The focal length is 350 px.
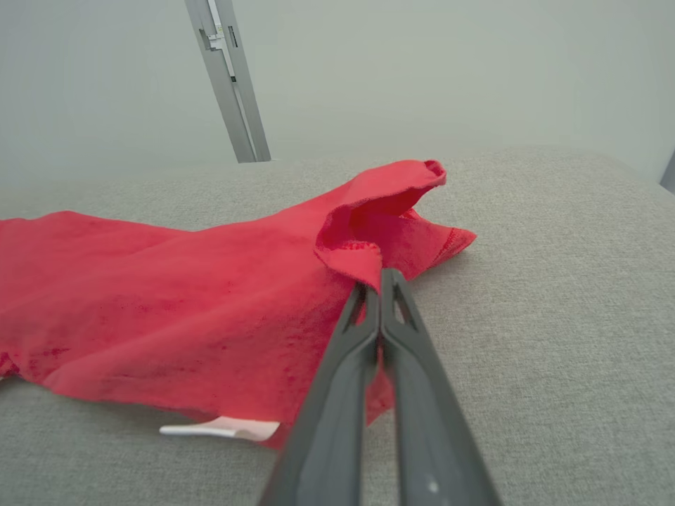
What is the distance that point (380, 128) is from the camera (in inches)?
29.01

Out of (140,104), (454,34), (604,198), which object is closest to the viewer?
(604,198)

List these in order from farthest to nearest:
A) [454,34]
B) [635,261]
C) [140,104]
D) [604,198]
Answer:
[140,104] > [454,34] > [604,198] > [635,261]

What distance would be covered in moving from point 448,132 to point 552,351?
0.638 m

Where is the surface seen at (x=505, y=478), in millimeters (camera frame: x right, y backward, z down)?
(76, -150, 103)

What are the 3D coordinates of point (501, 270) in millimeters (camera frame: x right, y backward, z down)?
(120, -245, 13)

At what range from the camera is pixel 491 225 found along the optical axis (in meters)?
0.288

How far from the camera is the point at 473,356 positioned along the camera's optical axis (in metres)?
0.195

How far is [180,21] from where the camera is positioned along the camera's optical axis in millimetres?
645

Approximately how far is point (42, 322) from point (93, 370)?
0.197 feet

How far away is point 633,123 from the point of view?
686mm

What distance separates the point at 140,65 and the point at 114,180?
37.3 cm

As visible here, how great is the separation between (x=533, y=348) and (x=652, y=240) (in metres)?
0.167

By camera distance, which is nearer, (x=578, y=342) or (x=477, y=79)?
(x=578, y=342)

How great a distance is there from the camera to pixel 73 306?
0.206 m

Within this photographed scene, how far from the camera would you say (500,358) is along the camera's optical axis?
0.192 meters

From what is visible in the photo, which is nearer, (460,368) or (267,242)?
(460,368)

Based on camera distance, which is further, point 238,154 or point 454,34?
point 238,154

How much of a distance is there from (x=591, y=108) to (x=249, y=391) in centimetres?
85.4

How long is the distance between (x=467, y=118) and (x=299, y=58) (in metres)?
0.361

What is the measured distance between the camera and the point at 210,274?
8.20 inches

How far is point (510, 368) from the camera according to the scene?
0.187 m

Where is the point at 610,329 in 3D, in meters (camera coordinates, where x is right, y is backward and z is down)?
(0.167, -0.197, 0.047)
